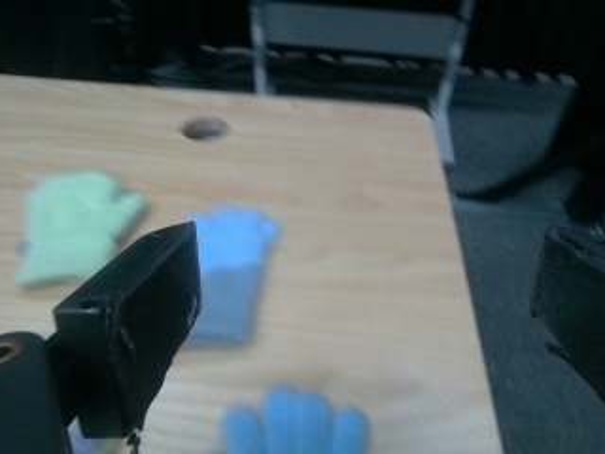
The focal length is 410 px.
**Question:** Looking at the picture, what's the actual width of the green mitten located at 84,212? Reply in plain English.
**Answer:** The green mitten located at 84,212 is approximately 7.2 cm in width.

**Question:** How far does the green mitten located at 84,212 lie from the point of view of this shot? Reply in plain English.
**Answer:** The distance from the camera to the green mitten located at 84,212 is 30.8 cm.

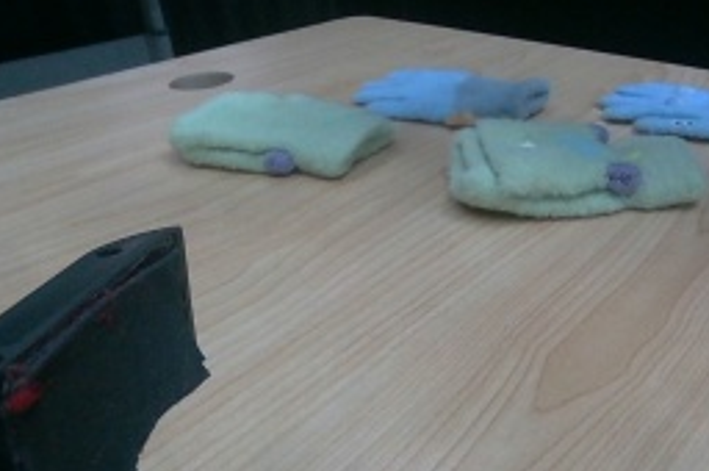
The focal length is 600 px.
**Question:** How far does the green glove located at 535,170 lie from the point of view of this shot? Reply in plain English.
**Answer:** The distance from the camera to the green glove located at 535,170 is 26.0 cm.

